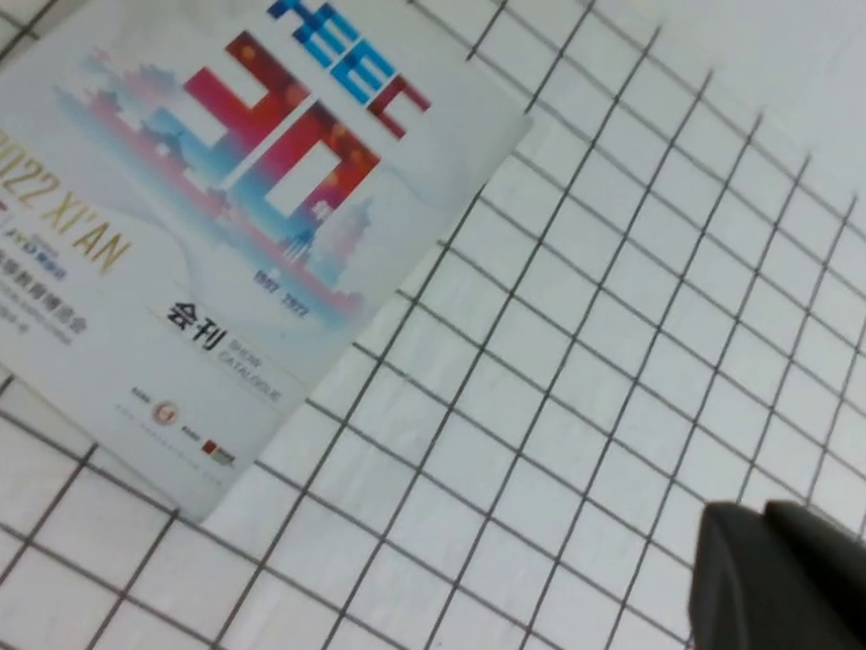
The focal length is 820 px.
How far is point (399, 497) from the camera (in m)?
0.442
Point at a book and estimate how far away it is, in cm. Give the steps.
Position in the image: (230, 230)
Opposite edges: (36, 43), (367, 323)
Size in the image = sqrt((367 - 36)**2 + (323 - 43)**2) = 434 px
Physical size ~ 21.7 cm
Distance from the camera = focal length * physical size / size in the image = 820 * 21.7 / 434 = 41.0 cm
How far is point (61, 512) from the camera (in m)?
0.383
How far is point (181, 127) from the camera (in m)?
0.434
